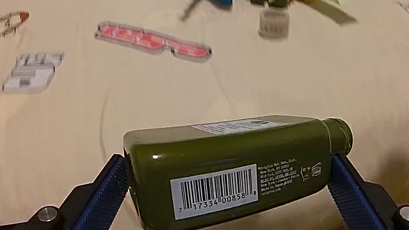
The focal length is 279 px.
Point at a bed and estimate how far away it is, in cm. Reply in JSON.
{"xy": [3, 153], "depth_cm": 16.4}
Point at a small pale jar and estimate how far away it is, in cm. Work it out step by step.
Position in the image: (274, 23)
Edge pixels: (273, 39), (275, 8)
Span in pixels = sqrt((275 - 273)^2 + (39 - 8)^2) = 31 px
Physical span ≈ 3.6 cm
Distance from the camera = focal length * physical span / span in pixels = 279 * 3.6 / 31 = 32.4 cm
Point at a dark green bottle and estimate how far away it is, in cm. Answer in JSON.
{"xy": [234, 175], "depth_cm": 8.6}
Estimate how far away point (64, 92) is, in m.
0.220
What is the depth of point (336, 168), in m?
0.099
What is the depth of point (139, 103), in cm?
21.8
